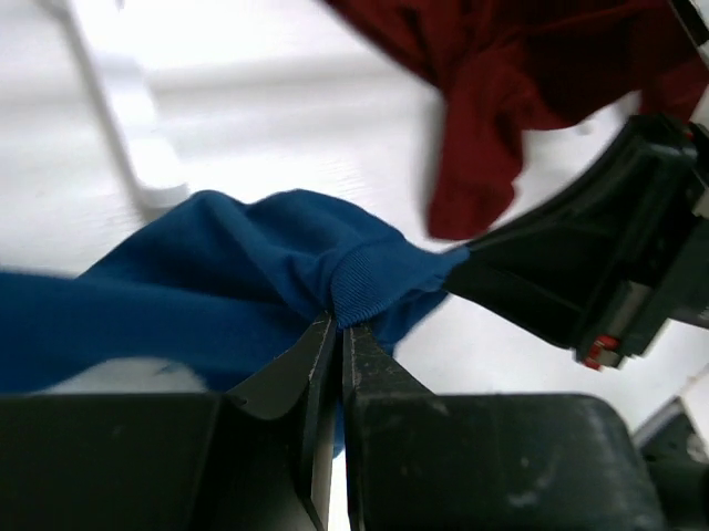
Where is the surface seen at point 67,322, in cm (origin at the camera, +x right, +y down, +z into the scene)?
(-14.1, 2.5, 20.8)

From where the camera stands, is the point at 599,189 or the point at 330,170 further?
the point at 330,170

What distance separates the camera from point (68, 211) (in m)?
0.274

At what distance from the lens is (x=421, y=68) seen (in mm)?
435

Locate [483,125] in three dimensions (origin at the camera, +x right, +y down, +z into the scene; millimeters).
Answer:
(116, -135, 397)

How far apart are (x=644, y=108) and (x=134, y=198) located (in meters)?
0.446

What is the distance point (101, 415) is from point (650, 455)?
1.771 feet

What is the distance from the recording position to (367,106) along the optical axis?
399 mm

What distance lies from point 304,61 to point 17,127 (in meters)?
0.222

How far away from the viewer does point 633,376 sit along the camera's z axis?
0.460m

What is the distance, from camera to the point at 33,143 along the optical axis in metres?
0.275

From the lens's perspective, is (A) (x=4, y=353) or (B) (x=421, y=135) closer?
(A) (x=4, y=353)

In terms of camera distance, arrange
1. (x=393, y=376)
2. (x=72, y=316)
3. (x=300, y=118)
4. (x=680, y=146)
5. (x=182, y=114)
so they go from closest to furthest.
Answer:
(x=393, y=376) → (x=680, y=146) → (x=72, y=316) → (x=182, y=114) → (x=300, y=118)

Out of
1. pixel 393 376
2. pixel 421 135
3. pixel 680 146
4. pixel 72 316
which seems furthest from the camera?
pixel 421 135

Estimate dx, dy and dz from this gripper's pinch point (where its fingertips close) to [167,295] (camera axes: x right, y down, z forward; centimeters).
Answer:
(-8.4, -0.5, 5.6)

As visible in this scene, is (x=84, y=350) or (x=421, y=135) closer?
(x=84, y=350)

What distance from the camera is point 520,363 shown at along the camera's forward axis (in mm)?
399

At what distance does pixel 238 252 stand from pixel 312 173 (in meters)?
0.187

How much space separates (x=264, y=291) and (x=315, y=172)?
0.201 meters

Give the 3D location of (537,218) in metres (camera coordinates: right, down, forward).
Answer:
(0.085, -0.025, 0.203)

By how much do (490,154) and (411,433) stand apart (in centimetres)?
39.6

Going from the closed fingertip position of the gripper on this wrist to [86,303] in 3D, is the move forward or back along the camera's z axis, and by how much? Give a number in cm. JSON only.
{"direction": "forward", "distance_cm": 5.9}

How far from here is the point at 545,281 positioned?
0.205 metres

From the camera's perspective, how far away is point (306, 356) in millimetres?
100

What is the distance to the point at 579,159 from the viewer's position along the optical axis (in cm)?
51.8

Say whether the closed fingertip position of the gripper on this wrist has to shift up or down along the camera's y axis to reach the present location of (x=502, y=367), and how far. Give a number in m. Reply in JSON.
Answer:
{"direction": "down", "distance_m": 0.070}

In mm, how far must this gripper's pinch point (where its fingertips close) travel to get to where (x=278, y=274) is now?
28
